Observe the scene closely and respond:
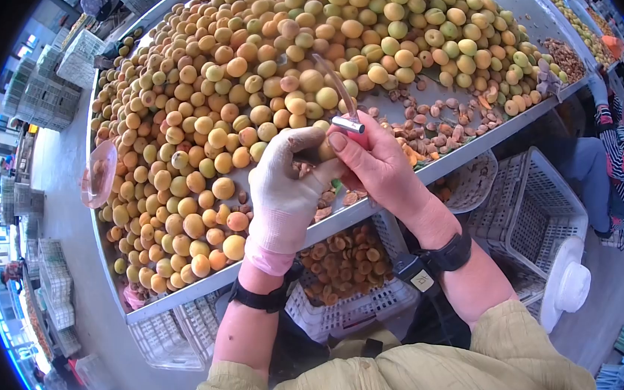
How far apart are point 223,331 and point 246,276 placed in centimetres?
9.1

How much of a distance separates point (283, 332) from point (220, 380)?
0.14 meters

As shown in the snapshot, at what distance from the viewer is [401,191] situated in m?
0.21

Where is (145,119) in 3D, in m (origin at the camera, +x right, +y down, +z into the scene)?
(-0.379, -0.175, 0.397)

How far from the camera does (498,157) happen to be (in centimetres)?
70.0

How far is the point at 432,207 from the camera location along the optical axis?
21.9 cm

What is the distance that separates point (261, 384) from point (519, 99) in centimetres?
74.9

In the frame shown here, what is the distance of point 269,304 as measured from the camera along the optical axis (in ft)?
0.81

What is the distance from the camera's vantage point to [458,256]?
0.694ft

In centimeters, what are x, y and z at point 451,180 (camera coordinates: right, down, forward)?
(48.7, -5.7, 69.4)

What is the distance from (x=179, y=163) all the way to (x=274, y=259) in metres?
0.29

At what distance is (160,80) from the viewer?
36.2 centimetres

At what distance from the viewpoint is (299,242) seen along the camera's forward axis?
0.23 m

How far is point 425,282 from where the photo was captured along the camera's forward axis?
0.23 m

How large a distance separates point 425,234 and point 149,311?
54.3cm

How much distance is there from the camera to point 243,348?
0.23 metres

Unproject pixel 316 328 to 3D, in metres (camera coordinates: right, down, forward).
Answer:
(0.008, 0.384, 0.583)

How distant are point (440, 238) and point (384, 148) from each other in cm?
11.7
